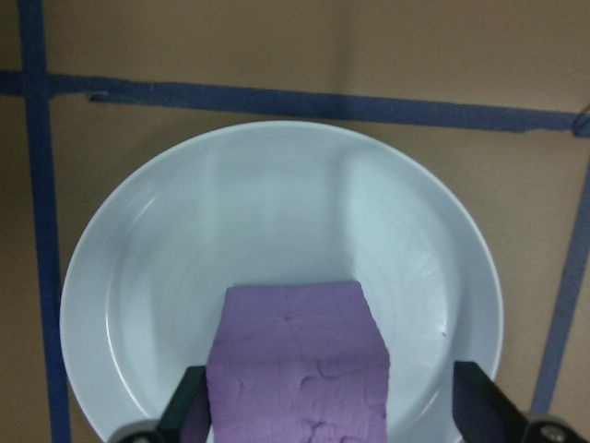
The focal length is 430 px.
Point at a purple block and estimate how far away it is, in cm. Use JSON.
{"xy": [298, 365], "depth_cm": 14.3}
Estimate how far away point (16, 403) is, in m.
0.22
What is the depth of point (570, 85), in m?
0.19
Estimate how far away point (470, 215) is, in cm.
19.9
